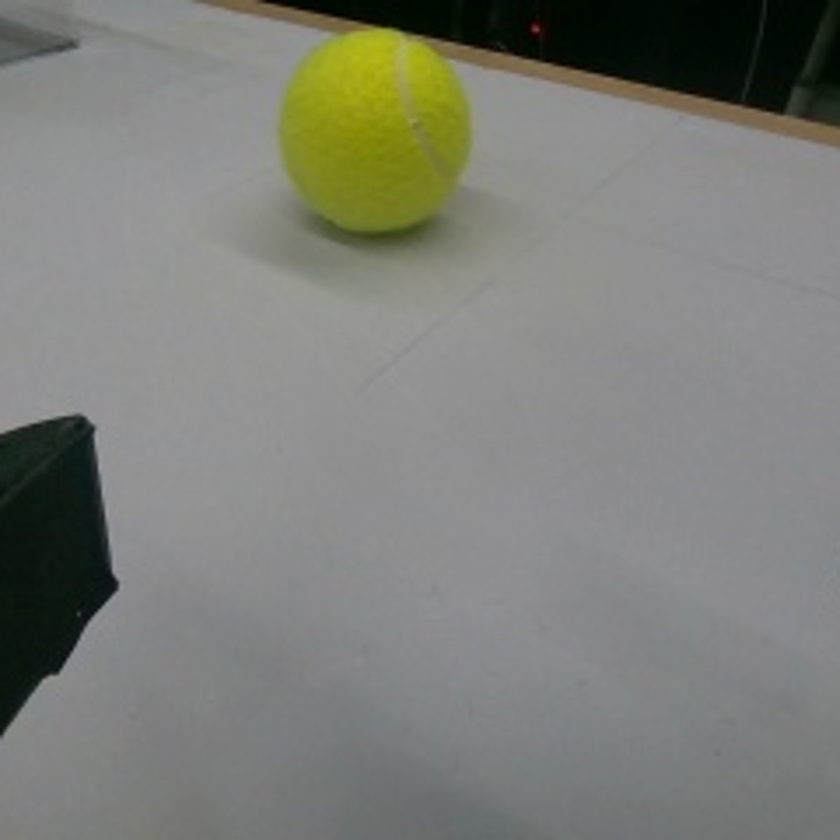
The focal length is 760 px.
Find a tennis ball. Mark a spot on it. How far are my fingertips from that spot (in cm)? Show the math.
Where the fingertips would meet: at (471, 478), depth ≈ 11.2 cm
Tennis ball: at (372, 117), depth ≈ 23.0 cm
Ahead = object depth - fingertip depth = 23.0 - 11.2 = 11.8 cm
Right of the fingertips ≈ -2.0 cm
Down from the fingertips ≈ -10.1 cm
Total distance = sqrt(ahead^2 + right^2 + down^2) = sqrt(11.8^2 + (-2.0)^2 + (-10.1)^2) = 15.7 cm
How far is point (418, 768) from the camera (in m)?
0.131
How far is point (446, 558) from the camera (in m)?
0.166
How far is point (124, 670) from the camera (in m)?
0.142
